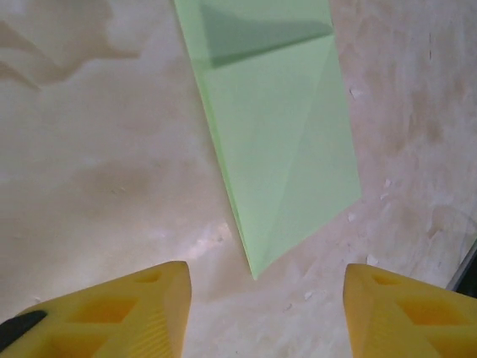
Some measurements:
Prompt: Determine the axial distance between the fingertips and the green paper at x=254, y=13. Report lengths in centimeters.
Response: 9.9 centimeters along the approach axis.

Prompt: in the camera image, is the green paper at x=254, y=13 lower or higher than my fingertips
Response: The green paper at x=254, y=13 is higher in the camera image.

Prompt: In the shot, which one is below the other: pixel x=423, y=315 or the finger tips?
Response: Pixel x=423, y=315 appears below the finger tips in the shot.

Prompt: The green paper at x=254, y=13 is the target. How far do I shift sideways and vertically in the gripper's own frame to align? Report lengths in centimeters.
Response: You'd move 0.6 centimeters left and 6.5 centimeters up.

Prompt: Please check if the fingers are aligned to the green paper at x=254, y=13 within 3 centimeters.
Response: nope

